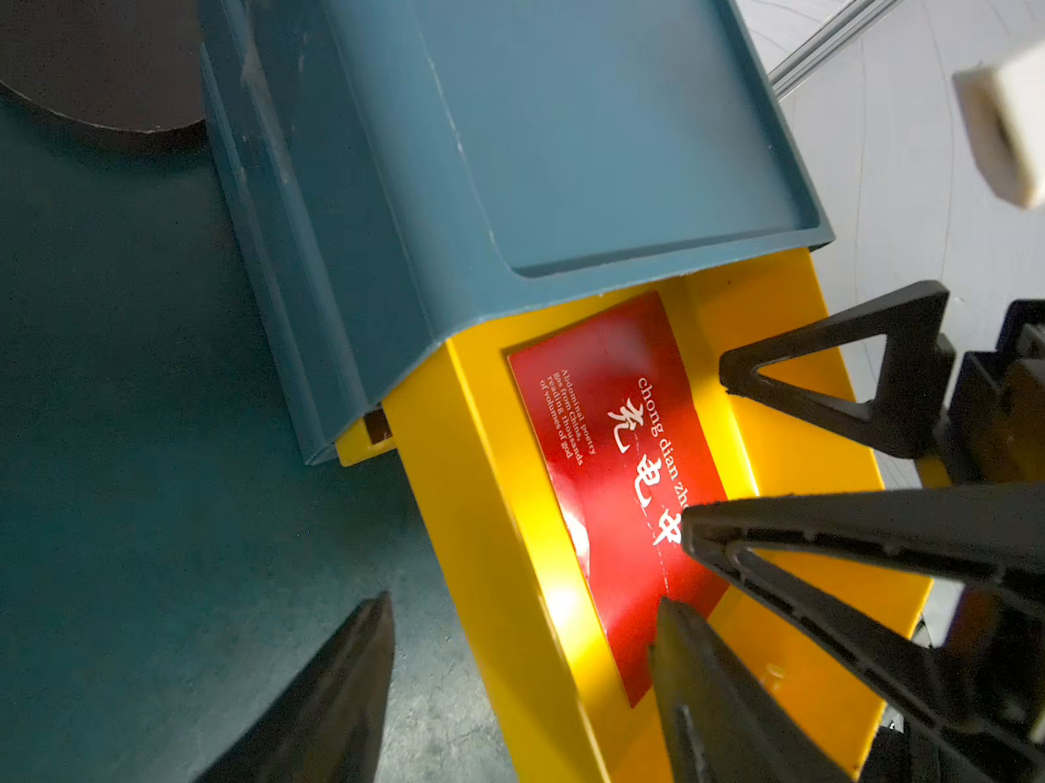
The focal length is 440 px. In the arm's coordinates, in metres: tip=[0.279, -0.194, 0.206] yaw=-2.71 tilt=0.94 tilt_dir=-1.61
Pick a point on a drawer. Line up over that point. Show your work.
Drawer: pixel (456, 541)
Spot straight below the gripper: (503, 620)
Gap right in the image ≈ -0.008 m
Gap up in the image ≈ 0.017 m
Image right, in the arm's axes = (cos(yaw), sin(yaw)) = (cos(-2.71), sin(-2.71)) = (-0.908, -0.418)
Image up, in the arm's axes = (-sin(yaw), cos(yaw)) = (0.418, -0.908)
Move = gap right × image right + gap up × image up = -0.008 × (-0.908, -0.418) + 0.017 × (0.418, -0.908) = (0.014, -0.012) m
Target = tip + move = (0.279, -0.194) + (0.014, -0.012) = (0.293, -0.206) m
Length of the move = √(0.014² + (-0.012)²) = 0.018 m
Already lined up (within 0.02 m)? 0.018 < 0.02, so yes
